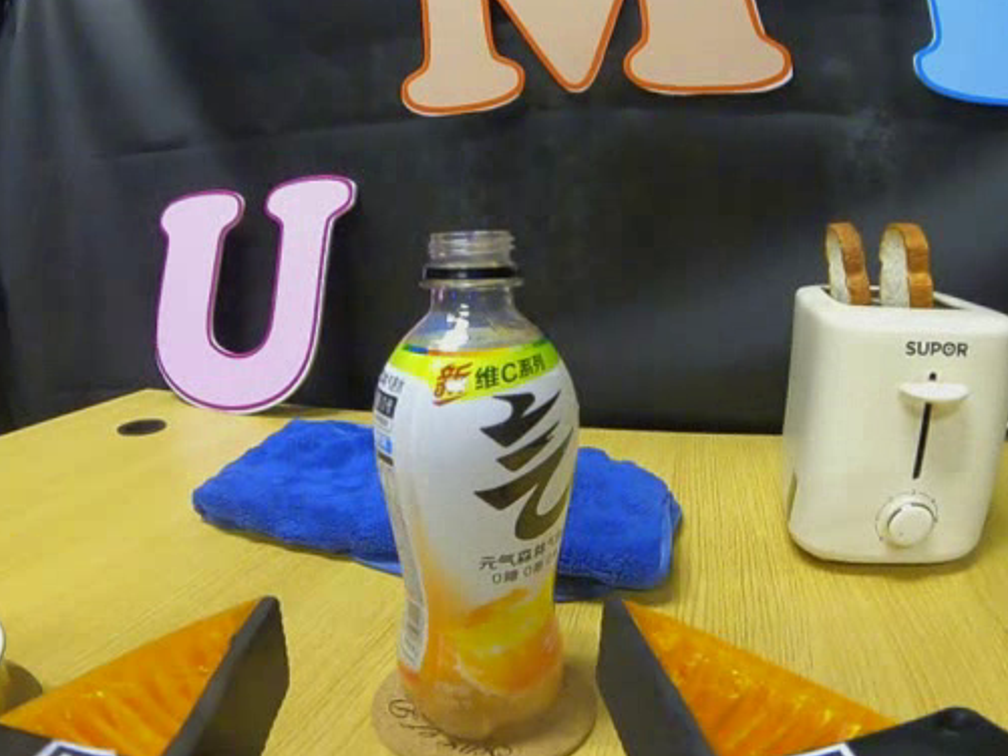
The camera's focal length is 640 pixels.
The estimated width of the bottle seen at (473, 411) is 2.1in.
